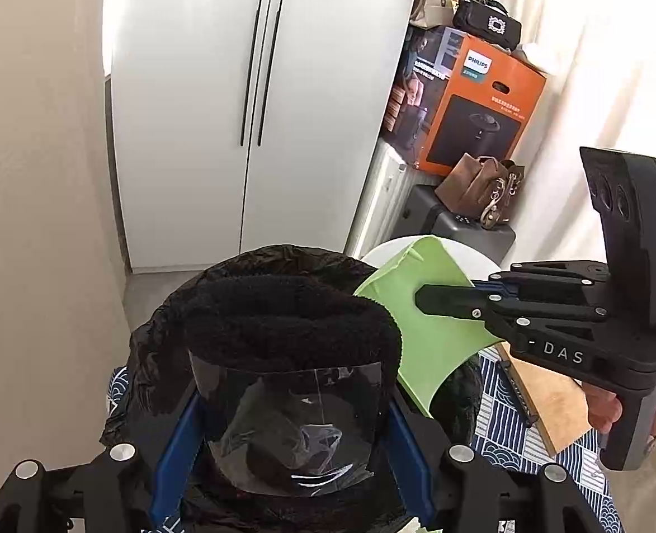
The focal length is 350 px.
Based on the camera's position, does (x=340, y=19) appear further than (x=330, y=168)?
No

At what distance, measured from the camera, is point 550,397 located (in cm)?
45.9

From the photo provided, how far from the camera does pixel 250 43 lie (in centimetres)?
92.7

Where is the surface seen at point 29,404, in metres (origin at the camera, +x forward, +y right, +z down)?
(0.373, -0.487, 0.218)

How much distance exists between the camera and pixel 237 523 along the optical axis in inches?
5.30

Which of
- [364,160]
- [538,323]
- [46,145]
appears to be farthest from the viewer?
[364,160]

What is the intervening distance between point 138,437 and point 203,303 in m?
0.043

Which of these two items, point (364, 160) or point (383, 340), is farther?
point (364, 160)

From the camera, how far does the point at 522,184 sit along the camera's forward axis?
45.15 inches

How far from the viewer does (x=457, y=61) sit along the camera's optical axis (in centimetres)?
87.4

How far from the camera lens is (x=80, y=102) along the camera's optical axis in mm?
634

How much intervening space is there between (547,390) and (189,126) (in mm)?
1233

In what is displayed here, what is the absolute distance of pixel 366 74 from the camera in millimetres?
1115

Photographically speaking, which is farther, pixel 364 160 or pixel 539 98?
pixel 364 160

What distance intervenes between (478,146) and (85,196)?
4.173ft

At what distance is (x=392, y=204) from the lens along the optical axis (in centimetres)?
131.7

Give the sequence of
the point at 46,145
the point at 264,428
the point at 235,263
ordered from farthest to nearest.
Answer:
1. the point at 46,145
2. the point at 235,263
3. the point at 264,428

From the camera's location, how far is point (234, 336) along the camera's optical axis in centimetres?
8.8

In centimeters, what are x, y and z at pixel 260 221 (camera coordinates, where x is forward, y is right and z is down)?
(141.5, -27.9, -19.2)

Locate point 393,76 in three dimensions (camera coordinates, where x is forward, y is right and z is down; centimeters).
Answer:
(114.3, 26.0, -71.5)

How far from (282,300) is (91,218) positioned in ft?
3.199

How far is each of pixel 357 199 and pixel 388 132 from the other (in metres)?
0.335

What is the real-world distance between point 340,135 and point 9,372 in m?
1.246
